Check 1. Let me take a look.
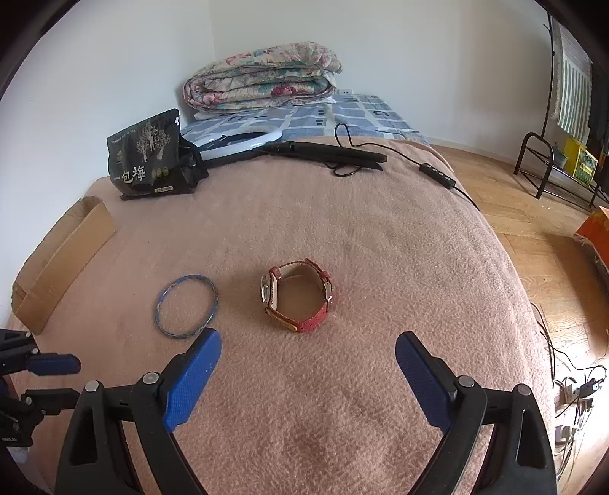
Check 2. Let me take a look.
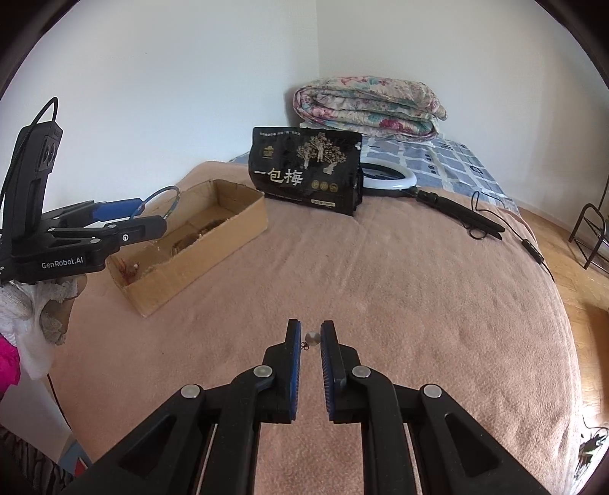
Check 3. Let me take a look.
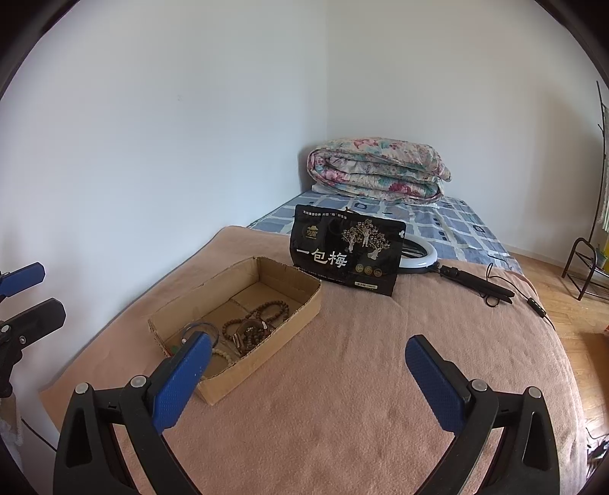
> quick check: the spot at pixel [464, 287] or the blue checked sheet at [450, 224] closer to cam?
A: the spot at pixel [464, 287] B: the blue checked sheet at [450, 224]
A
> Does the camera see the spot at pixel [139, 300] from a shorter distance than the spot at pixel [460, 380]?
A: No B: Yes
A
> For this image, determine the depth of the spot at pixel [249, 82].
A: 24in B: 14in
A
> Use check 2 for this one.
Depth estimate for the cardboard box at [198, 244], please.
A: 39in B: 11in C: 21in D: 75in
B
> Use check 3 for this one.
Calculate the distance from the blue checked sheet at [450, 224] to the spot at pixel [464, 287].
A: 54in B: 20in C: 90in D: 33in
B
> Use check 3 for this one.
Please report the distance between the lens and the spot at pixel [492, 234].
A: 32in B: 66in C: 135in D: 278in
A
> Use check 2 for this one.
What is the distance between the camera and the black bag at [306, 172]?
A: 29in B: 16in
B
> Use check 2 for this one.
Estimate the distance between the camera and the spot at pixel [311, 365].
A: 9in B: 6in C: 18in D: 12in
A
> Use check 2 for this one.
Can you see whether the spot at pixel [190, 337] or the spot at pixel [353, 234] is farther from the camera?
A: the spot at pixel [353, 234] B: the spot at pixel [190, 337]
A
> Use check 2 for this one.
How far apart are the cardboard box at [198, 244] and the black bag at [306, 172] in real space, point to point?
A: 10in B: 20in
A
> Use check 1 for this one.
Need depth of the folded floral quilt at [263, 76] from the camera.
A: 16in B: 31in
B
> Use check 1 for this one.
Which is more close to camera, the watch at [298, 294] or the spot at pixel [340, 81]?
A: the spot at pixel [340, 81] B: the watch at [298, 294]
B
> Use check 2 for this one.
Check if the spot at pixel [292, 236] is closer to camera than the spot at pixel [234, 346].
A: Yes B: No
B
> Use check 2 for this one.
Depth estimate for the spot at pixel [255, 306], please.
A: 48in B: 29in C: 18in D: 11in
D
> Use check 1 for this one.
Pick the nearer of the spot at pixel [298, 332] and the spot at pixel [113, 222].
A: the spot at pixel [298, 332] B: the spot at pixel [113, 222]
A
